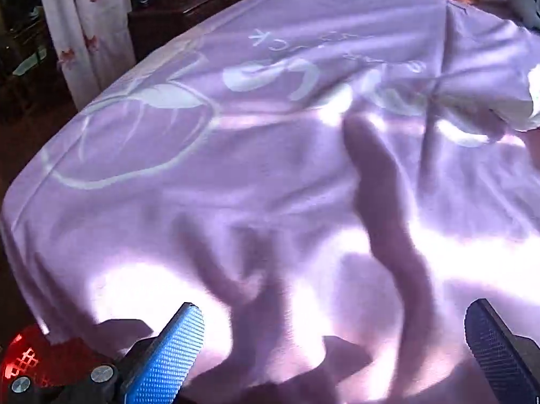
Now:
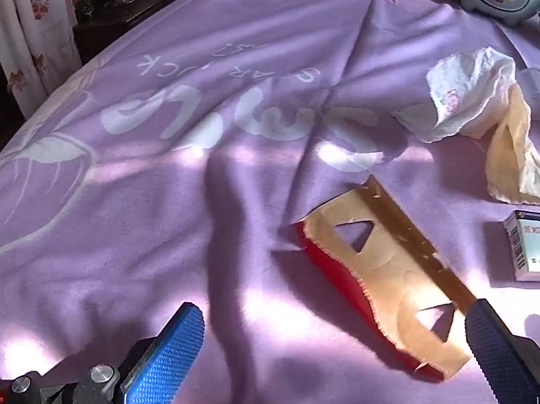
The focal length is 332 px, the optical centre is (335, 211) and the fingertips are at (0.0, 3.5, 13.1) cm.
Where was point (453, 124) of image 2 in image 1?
out of view
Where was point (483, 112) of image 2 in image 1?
out of view
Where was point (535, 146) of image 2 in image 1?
out of view
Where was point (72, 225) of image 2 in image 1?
[200, 163]
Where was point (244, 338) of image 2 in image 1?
[412, 266]
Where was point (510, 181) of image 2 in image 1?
out of view
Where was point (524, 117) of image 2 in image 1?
out of view
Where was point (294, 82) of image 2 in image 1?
[405, 70]
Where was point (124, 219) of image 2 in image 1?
[263, 162]
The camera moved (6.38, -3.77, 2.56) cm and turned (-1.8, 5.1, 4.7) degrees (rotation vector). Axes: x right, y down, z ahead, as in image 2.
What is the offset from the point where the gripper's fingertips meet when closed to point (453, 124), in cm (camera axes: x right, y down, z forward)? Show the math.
Match in image 1: out of view, so can't triangulate
Estimated depth ~ 21.1 cm
Right of the camera ~ 8.0 cm
Down from the camera ~ -5.9 cm
From the fingertips = (right, down, depth) - fingertips = (8.0, -5.9, 21.1) - (0.0, 3.5, 13.1) = (8.0, -9.4, 8.0) cm
Between the fingers? no
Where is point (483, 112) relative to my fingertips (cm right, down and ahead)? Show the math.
Match in image 1: out of view, so can't triangulate
Estimated depth ~ 22.3 cm
Right of the camera ~ 11.1 cm
Down from the camera ~ -7.5 cm
From the fingertips = (right, down, depth) - fingertips = (11.1, -7.5, 22.3) - (0.0, 3.5, 13.1) = (11.1, -11.0, 9.2) cm
Between the fingers? no
